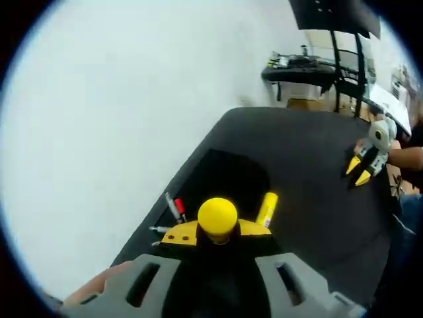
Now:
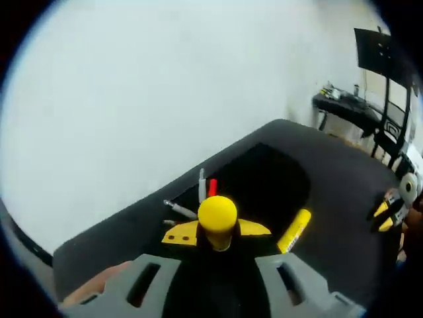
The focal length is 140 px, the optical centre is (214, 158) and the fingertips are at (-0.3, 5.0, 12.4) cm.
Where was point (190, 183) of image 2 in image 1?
[164, 206]
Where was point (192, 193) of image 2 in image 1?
[168, 212]
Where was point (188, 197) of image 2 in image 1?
[166, 216]
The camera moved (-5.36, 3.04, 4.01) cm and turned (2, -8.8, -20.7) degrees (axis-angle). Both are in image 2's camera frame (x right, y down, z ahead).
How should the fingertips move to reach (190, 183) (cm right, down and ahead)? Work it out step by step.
In image 1: (164, 206)
Lens distortion: too large to triangulate
Estimated depth ≈ 36.7 cm
Right of the camera ≈ -6.6 cm
Down from the camera ≈ 6.5 cm
Offset = (right, down, depth) - fingertips = (-6.6, 6.5, 36.7) - (-0.3, 5.0, 12.4) = (-6.3, 1.5, 24.3) cm
Between the fingers? no
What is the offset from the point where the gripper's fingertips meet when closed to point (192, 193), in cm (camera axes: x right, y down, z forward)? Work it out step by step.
In image 1: (168, 212)
Lens distortion: too large to triangulate
Estimated depth ≈ 21.5 cm
Right of the camera = (x - centre x) * depth / focal length = (192 - 214) * 21.5 / 140 = -3.4 cm
Down from the camera = (y - centre y) * depth / focal length = (193 - 158) * 21.5 / 140 = 5.4 cm
Offset = (right, down, depth) - fingertips = (-3.4, 5.4, 21.5) - (-0.3, 5.0, 12.4) = (-3.1, 0.4, 9.1) cm
Between the fingers? no
